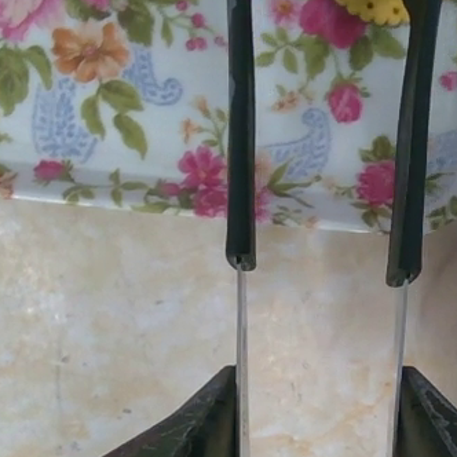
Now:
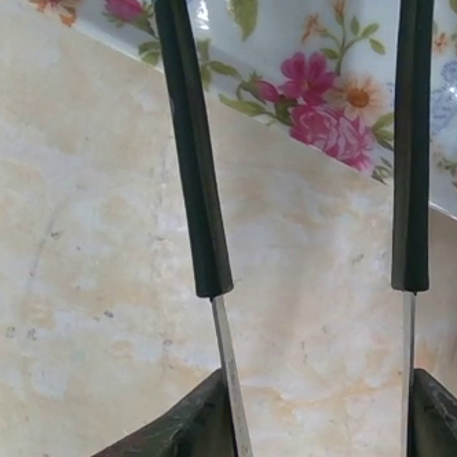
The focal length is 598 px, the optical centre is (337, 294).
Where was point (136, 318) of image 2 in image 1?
[149, 407]
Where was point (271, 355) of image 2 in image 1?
[270, 404]
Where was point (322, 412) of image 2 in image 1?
[336, 442]
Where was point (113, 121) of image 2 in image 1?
[75, 256]
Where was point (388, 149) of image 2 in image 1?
[284, 196]
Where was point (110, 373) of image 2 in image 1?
out of view
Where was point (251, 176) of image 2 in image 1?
[192, 260]
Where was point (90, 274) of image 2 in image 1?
[101, 382]
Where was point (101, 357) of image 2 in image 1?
hidden
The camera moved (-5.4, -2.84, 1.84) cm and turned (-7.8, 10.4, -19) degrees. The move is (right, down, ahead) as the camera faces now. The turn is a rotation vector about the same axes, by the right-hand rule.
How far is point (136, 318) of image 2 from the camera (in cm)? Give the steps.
Match in image 1: (149, 407)
Lens distortion: small
Without the rotation = (149, 407) rotated by (7.8, -10.4, 19) degrees = (10, 241)
Parallax in x = 10 - 136 = -126 px
Pixels from centre = 10 - 337 = -327 px
Depth = (focal length * move right - pixels from centre * move ahead) / parallax = (598 * (-5.4) - (-327) * 1.84) / (-126) = (-3229.2 - (-601.68)) / (-126) = -2627.52 / (-126) = 20.9 cm
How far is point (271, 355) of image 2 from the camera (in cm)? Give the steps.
Match in image 1: (270, 404)
Lens distortion: small
Without the rotation = (270, 404) rotated by (7.8, -10.4, 19) degrees = (140, 279)
Parallax in x = 140 - 271 = -131 px
Pixels from centre = 140 - 337 = -197 px
Depth = (focal length * move right - pixels from centre * move ahead) / parallax = (598 * (-5.4) - (-197) * 1.84) / (-131) = (-3229.2 - (-362.48)) / (-131) = -2866.72 / (-131) = 21.9 cm
